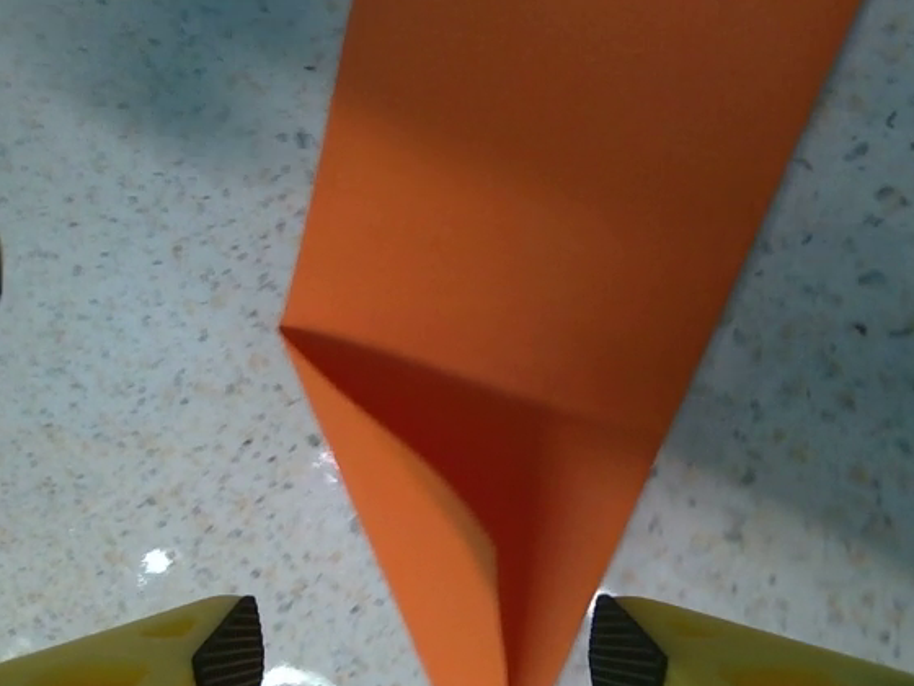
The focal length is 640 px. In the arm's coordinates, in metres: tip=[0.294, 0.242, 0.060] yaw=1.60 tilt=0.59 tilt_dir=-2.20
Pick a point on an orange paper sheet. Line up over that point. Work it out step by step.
Orange paper sheet: at (554, 164)
Going straight down, the gripper lands at: (535, 527)
Gap right in the image ≈ 0.004 m
Gap up in the image ≈ 0.075 m
Image right, in the arm's axes = (cos(yaw), sin(yaw)) = (cos(1.60), sin(1.60)) = (-0.029, 1.000)
Image up, in the arm's axes = (-sin(yaw), cos(yaw)) = (-1.000, -0.029)
Move = gap right · image right + gap up · image up = 0.004 · (-0.029, 1.000) + 0.075 · (-1.000, -0.029) = (-0.075, 0.002) m
Target = tip + move = (0.294, 0.242) + (-0.075, 0.002) = (0.219, 0.244) m
Length of the move = √((-0.075)² + 0.002²) = 0.075 m
Lined up before moving (within 0.02 m)? 0.075 ≥ 0.02, so no
